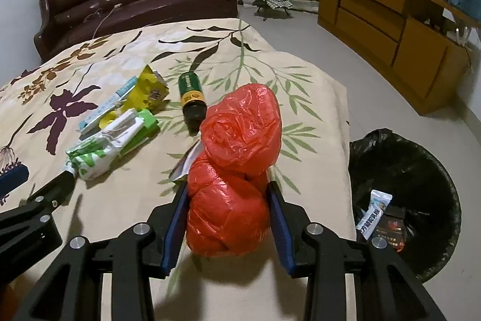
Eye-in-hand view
Input: check: width of the red plastic bag seen at (228, 217) < 7.8 centimetres? Return a boolean.
Output: true
Input: So how far is the red plastic bag seen at (228, 217) from the black-lined trash bin seen at (387, 162)?
Output: 35.5 centimetres
Input: Say which is nearer to the lens: the red plastic bag seen at (228, 217) or the black-lined trash bin seen at (387, 162).
Output: the red plastic bag
